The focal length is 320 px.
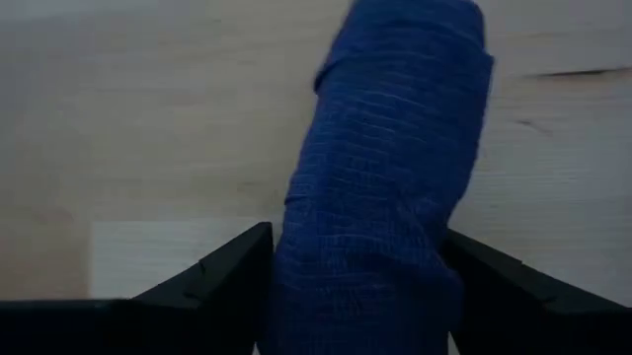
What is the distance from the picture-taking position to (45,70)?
13.4cm

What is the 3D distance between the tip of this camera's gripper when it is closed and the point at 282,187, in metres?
0.029

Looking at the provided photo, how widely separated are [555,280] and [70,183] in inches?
6.46

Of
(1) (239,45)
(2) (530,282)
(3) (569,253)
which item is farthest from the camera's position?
(1) (239,45)

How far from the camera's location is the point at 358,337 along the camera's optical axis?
0.071 meters

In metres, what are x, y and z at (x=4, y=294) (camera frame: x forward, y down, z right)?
(0.129, 0.046, -0.128)

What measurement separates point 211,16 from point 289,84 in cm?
4.3

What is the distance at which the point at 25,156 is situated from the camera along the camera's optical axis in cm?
13.3

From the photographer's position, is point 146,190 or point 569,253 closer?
point 569,253

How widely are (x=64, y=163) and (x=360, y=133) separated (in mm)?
125

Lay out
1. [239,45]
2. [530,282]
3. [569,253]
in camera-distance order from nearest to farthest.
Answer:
1. [530,282]
2. [569,253]
3. [239,45]

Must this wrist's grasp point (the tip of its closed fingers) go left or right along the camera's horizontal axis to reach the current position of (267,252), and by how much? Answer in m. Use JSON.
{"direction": "left", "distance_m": 0.026}

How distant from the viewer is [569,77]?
0.105 metres

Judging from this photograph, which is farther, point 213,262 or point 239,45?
point 239,45

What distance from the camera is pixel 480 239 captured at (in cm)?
10.5

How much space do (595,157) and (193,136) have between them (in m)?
0.139

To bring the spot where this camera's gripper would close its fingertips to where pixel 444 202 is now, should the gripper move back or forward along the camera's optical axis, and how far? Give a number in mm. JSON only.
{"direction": "back", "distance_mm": 29}

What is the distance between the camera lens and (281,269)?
0.258 ft

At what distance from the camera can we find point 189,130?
0.123 meters

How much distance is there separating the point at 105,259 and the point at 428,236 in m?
0.121

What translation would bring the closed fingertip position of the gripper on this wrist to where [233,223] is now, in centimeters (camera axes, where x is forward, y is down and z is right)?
(0.8, -0.2, -4.2)

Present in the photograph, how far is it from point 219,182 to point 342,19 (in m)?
0.076

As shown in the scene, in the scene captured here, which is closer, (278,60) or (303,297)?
(303,297)

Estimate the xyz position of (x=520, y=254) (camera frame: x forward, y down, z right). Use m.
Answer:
(0.103, 0.024, 0.065)

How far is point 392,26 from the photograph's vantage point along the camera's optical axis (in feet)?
0.268

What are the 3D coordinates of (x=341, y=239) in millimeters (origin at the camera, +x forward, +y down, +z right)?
(74, 14, 5)

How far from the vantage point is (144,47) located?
0.129 m
